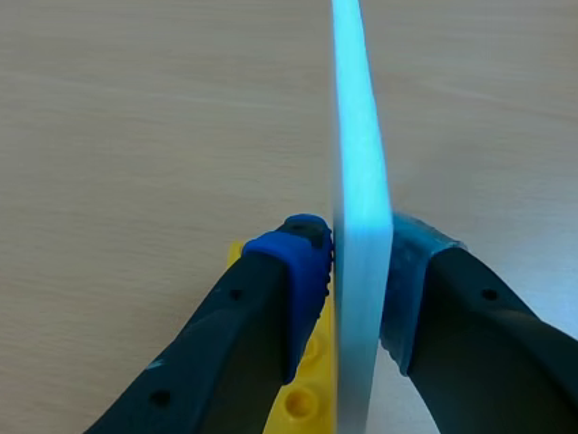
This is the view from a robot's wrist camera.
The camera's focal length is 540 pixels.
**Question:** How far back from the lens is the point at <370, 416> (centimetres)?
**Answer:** 16 cm

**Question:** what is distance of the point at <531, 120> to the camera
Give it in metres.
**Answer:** 0.23 m

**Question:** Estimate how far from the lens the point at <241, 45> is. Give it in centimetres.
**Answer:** 25 cm

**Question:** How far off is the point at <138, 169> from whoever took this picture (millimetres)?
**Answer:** 207 mm

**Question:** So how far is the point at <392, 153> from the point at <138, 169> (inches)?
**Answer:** 4 in

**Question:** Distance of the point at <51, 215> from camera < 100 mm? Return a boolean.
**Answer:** false

